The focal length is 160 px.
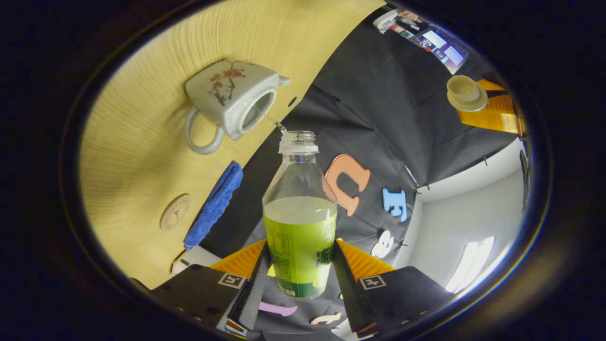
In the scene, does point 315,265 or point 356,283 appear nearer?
point 356,283

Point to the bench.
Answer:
(142, 156)

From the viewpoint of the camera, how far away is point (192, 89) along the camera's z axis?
0.100 meters

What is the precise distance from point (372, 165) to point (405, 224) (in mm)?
784

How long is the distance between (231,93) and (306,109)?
78.3cm

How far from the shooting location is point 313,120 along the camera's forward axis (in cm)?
82.6

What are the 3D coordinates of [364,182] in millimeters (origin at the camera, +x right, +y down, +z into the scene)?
(384, 58, 930)

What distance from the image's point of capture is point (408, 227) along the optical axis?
1.207 meters

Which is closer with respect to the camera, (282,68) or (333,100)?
(282,68)

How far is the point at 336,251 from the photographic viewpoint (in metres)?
0.120

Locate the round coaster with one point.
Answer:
[175,211]

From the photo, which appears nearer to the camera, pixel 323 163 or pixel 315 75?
pixel 315 75

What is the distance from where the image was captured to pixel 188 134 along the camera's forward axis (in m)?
0.128

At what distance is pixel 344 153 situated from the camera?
885 mm

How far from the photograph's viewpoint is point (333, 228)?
11.6 centimetres

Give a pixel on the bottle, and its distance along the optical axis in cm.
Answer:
[299, 223], 10.1 cm

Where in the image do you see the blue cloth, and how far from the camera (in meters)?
(214,204), 0.436 meters

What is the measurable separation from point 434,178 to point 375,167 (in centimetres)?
92.2

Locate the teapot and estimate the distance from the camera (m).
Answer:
(230, 102), 0.113 m

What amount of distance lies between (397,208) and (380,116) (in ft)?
2.844

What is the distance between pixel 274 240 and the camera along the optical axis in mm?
109

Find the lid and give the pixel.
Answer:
(466, 92)

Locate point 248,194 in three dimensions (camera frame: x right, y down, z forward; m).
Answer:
(-0.239, 0.099, 0.604)
